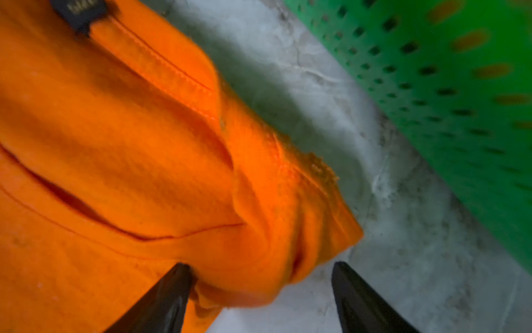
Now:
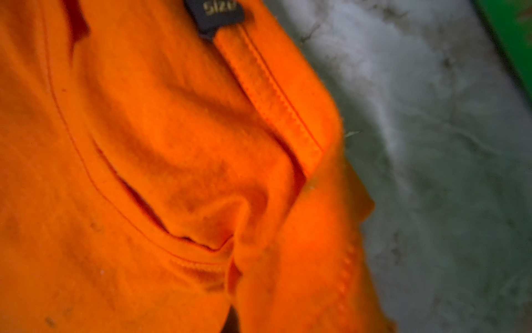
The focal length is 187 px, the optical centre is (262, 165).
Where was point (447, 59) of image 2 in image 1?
[282, 13]
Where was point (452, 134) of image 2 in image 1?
[302, 73]
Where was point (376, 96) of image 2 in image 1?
[237, 53]
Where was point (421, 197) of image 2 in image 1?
[294, 130]
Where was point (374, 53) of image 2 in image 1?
[225, 17]
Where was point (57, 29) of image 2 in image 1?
out of view
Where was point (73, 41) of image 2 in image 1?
out of view
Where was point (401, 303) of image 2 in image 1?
hidden
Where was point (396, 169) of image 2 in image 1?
[269, 111]
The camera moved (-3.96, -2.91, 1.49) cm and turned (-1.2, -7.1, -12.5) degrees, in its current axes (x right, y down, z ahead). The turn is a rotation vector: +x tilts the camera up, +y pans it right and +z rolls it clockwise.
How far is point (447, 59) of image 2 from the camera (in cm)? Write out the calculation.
Match in image 1: (282, 13)
Lens distortion: small, but non-square pixels can throw off triangulation
Depth by eye ~ 7.8 cm
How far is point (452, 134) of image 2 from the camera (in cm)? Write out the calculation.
Match in image 1: (302, 73)
Lens distortion: small, but non-square pixels can throw off triangulation
Depth by eye ~ 8.2 cm
